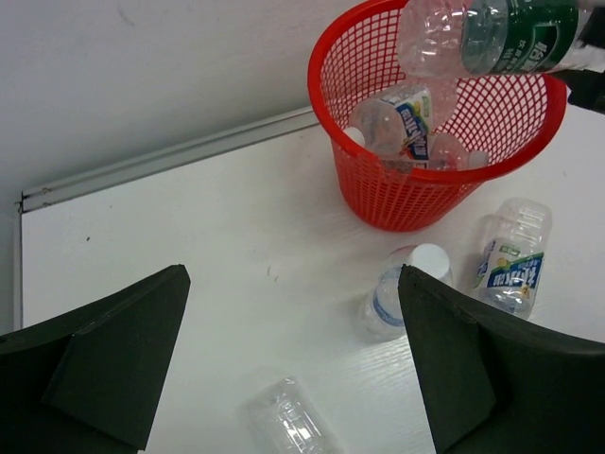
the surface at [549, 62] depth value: 26 cm
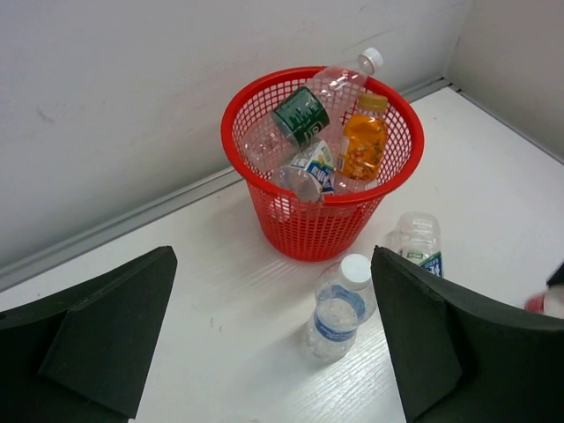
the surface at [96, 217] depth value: 63 cm
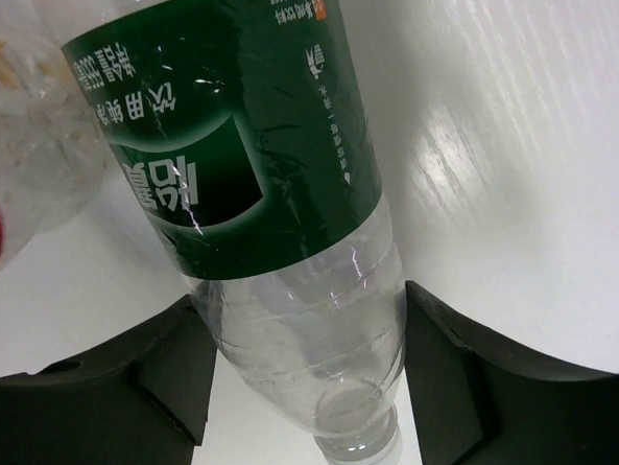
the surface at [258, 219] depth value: 9 cm
